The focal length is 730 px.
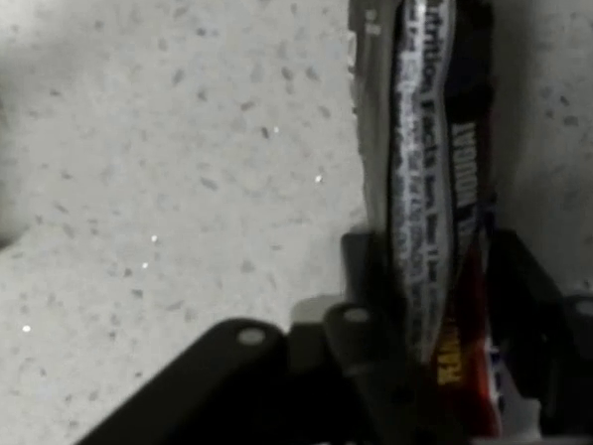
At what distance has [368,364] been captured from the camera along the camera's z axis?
0.107 metres

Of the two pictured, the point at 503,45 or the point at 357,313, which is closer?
the point at 357,313

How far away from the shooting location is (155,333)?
17.9 centimetres

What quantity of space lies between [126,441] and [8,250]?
0.299 ft

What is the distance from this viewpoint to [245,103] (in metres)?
0.161

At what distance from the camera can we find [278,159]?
0.540 ft

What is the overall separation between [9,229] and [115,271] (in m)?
0.026

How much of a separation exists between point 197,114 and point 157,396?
74mm

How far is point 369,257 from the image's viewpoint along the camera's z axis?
153 mm

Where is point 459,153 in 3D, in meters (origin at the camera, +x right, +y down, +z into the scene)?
(0.032, -0.014, 0.143)

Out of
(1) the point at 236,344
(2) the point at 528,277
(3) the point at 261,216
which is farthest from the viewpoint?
(3) the point at 261,216

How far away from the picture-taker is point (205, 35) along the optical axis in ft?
0.511

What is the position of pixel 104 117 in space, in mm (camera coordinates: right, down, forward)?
(-43, -23, 162)

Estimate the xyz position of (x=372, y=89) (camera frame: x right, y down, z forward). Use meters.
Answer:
(0.015, -0.026, 0.144)

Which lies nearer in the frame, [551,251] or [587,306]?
[587,306]

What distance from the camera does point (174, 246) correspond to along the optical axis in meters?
0.172

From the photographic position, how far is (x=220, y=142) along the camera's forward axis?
0.536 ft

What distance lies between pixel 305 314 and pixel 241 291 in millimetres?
16

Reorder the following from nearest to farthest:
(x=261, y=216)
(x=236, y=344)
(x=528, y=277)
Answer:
(x=236, y=344), (x=528, y=277), (x=261, y=216)

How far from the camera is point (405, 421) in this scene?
0.094 m

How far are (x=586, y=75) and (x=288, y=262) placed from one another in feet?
0.258

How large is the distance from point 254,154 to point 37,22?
2.14 inches

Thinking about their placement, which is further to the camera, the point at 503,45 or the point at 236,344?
the point at 503,45
